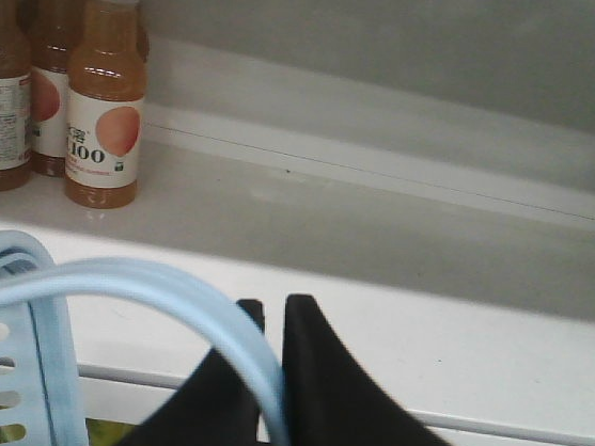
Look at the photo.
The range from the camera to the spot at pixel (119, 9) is 39.9 centimeters.
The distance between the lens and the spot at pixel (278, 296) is 45.2 centimeters.
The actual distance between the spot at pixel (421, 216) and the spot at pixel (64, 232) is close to 40.9 centimeters.
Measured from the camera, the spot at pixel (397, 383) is 40.5 centimeters away.
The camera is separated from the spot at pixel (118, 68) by 42.1 centimeters.
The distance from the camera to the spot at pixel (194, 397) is 7.6 centimeters.
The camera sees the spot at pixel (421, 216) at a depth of 65.1 centimeters.
